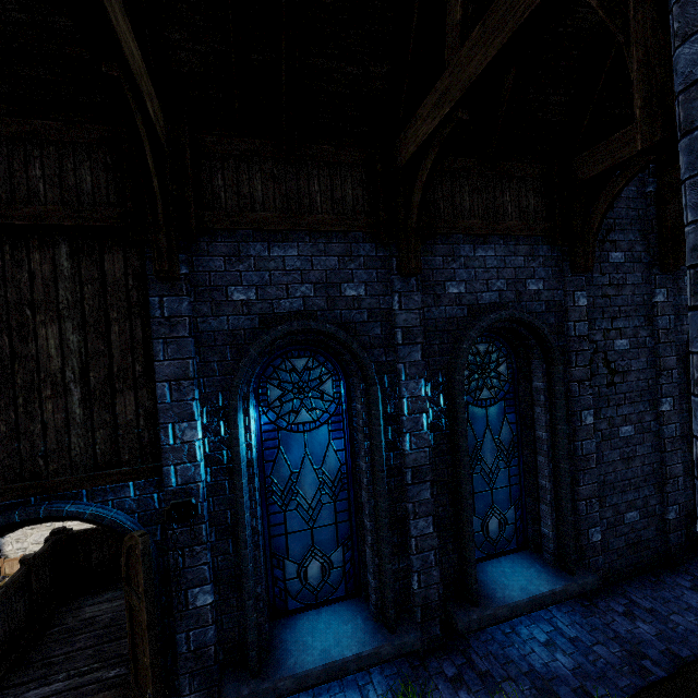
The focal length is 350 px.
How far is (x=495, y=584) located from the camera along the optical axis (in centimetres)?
526

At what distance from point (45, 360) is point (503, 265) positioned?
19.9ft

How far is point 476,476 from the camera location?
5.67 m

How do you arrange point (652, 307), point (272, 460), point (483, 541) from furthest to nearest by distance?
1. point (652, 307)
2. point (483, 541)
3. point (272, 460)

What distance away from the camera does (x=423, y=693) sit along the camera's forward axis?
4.36 metres

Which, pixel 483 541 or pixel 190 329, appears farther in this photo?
pixel 483 541

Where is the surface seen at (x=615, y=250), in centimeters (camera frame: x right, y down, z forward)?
(458, -169, 599)

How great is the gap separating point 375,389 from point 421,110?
327cm

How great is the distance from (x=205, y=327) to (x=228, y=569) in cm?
295

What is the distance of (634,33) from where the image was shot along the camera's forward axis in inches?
72.4

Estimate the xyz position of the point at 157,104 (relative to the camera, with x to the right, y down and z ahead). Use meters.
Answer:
(-1.93, -2.46, 3.51)

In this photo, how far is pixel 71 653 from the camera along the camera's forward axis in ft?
17.5

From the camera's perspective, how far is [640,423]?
6.14 metres

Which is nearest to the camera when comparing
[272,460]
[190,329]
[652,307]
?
[190,329]

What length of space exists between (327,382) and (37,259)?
361 centimetres

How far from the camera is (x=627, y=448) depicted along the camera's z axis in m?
6.05

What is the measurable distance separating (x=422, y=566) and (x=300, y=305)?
3.98m

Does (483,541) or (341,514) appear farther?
(483,541)

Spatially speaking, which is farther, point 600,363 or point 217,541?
point 600,363

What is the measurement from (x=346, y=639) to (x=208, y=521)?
2355 mm

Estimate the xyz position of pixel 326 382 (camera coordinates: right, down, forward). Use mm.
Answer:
(-320, 476, 4996)

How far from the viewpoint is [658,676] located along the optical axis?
14.3ft

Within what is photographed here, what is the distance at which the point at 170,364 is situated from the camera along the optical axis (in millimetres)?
4016
